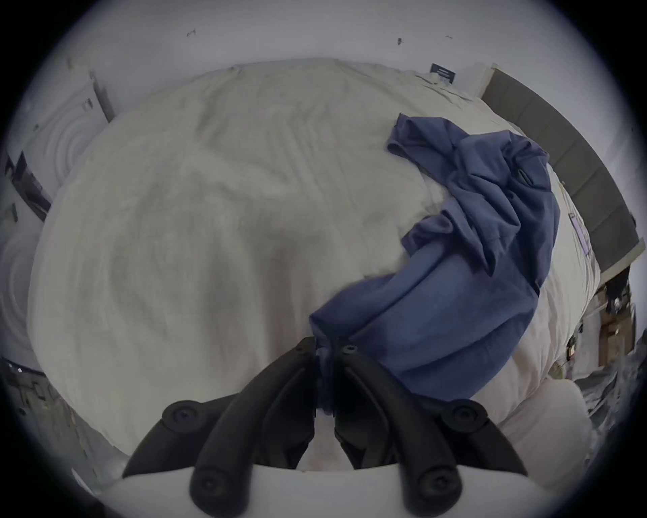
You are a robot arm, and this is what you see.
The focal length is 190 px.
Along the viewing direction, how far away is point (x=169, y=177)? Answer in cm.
15.0

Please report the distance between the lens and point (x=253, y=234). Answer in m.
0.132

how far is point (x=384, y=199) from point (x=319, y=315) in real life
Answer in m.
0.112

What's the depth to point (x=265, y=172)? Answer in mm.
157

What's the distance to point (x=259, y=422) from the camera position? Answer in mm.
42

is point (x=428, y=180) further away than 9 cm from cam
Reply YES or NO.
YES

